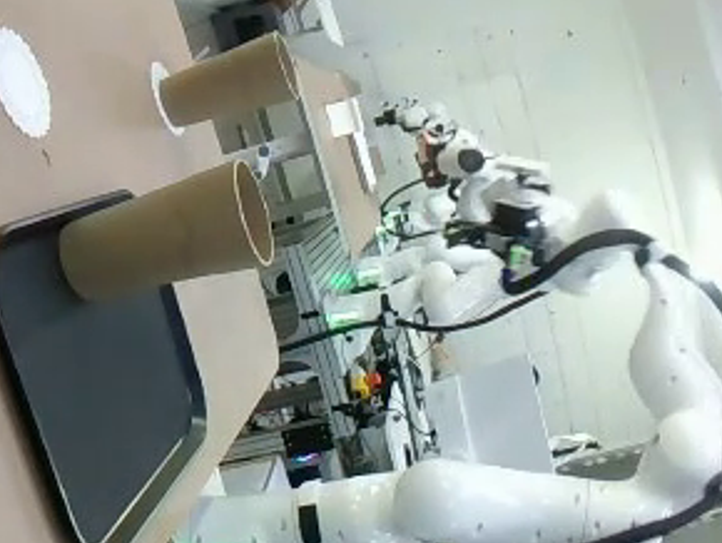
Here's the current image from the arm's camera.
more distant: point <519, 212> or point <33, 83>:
point <519, 212>
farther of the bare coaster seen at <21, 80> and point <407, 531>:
point <407, 531>
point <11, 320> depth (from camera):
58.7 cm
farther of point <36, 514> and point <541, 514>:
point <541, 514>
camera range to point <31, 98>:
70.5 cm
